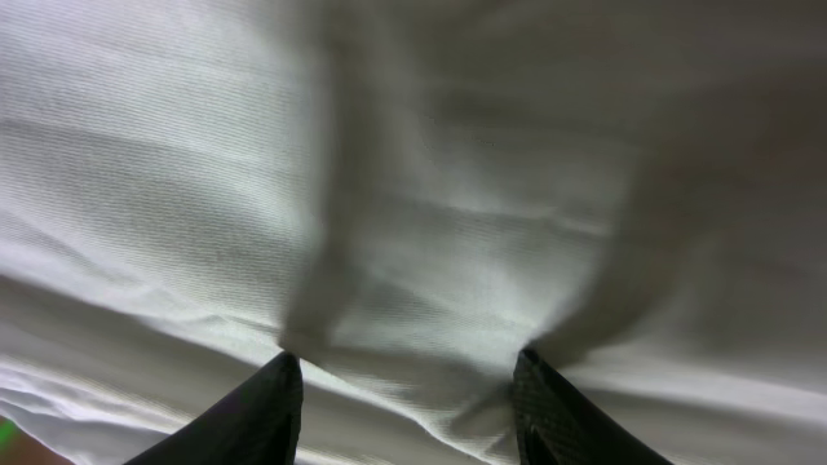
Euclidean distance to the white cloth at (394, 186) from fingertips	4.8 centimetres
